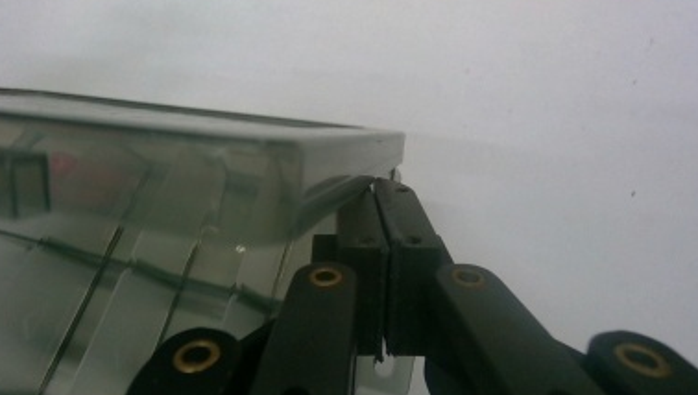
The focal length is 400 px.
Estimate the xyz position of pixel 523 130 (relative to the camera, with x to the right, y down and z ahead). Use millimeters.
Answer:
(92, -36, 214)

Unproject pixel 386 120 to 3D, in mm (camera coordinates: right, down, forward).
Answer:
(21, -43, 227)

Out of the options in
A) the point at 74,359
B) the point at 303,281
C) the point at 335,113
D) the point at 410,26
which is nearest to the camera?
the point at 303,281

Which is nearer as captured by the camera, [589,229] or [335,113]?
[589,229]

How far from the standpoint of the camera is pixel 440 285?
2.80 inches

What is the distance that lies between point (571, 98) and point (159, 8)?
0.952 ft

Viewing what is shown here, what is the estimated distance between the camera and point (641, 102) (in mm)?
213

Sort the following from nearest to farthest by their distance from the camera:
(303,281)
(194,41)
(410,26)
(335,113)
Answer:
1. (303,281)
2. (335,113)
3. (410,26)
4. (194,41)

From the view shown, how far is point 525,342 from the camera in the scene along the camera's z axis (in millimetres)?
57

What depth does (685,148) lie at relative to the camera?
0.652 feet

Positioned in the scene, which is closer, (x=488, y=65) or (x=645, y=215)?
(x=645, y=215)

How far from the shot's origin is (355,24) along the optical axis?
263mm

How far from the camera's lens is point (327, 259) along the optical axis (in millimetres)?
85

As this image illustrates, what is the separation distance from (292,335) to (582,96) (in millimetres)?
221

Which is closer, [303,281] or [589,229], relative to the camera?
[303,281]

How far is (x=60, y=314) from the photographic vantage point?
0.187 metres

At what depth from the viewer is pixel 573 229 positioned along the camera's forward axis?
0.617ft

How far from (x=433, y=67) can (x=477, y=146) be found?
60mm

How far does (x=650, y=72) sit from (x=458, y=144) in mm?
111

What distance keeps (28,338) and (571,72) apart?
308 millimetres

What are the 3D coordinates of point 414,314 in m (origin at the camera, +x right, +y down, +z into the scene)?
(0.013, 0.023, 0.079)

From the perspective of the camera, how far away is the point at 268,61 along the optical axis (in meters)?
0.259
